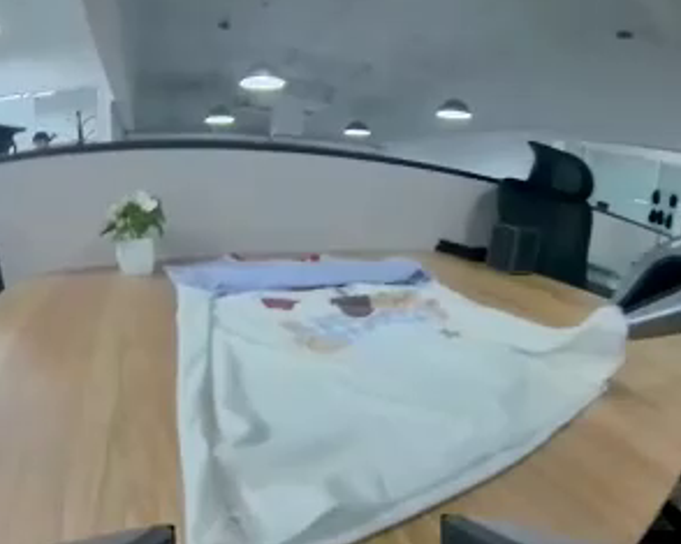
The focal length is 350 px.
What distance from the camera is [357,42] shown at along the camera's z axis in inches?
210.09

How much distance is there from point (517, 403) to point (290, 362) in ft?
0.650

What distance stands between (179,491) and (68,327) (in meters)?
0.311

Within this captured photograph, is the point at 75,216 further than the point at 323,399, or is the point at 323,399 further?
the point at 75,216

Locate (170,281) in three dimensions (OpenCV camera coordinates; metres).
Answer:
(-0.275, 0.007, 0.531)

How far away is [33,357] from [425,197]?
991 millimetres

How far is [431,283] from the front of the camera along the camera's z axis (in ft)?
1.943

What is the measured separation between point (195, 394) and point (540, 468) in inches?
9.81

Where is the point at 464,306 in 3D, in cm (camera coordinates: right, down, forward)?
(17.7, 4.5, 49.1)

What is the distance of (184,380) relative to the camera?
0.242 meters

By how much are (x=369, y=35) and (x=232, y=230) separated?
560.8cm

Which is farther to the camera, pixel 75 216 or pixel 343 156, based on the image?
pixel 343 156

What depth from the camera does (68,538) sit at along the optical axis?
106 mm

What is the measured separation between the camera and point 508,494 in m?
0.175

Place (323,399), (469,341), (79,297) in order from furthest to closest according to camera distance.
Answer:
(79,297) > (469,341) > (323,399)

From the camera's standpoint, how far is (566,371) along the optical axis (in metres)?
0.313

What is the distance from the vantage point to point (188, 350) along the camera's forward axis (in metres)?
0.291

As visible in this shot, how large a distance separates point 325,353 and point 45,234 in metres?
0.647

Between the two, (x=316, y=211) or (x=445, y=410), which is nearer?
(x=445, y=410)

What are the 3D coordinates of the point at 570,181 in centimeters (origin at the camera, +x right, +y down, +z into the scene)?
(78.7, -33.8, 113.0)

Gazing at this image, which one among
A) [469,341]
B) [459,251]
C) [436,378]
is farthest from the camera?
[459,251]

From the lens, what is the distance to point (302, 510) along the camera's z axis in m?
0.145

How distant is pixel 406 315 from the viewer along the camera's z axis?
1.427ft
